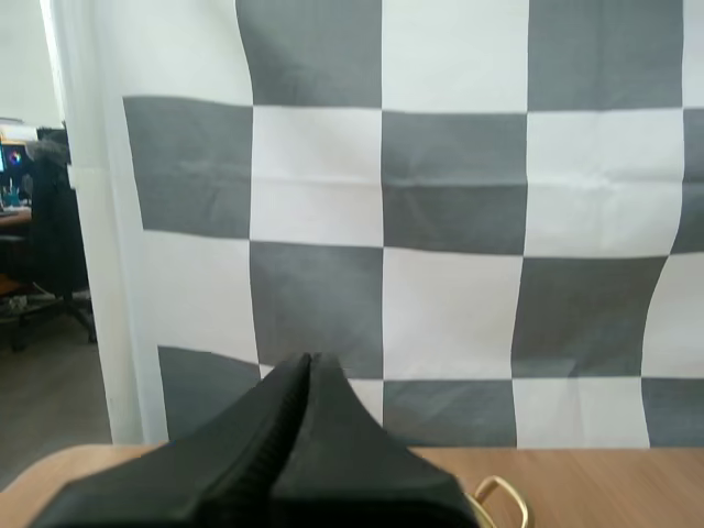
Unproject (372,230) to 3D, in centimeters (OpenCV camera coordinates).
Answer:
(1.5, -3.8, 50.2)

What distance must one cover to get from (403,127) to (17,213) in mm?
3167

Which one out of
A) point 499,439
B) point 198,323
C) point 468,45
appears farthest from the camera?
point 198,323

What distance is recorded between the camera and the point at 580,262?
0.470 meters

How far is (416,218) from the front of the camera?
48.5cm

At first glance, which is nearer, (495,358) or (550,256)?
(550,256)

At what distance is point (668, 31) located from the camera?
444 millimetres

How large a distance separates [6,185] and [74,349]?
1467mm

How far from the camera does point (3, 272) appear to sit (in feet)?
8.942

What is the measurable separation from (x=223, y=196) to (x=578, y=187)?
39.4 cm

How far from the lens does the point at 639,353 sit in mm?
508

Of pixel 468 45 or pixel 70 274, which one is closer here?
pixel 468 45

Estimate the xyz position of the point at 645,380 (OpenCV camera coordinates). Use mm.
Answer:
(344, 141, 511)

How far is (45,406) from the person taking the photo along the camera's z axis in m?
1.912

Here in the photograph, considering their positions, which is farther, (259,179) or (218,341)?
(218,341)

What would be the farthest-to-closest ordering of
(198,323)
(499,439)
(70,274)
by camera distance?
(70,274) > (198,323) > (499,439)

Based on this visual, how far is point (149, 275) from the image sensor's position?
0.537 m

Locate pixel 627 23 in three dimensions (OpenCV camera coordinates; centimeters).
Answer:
(28.4, -25.4, 44.9)

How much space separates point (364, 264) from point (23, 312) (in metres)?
3.254

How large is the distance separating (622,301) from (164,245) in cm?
54.6

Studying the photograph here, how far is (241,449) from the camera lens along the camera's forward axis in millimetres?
66

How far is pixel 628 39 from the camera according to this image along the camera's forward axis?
1.471 ft
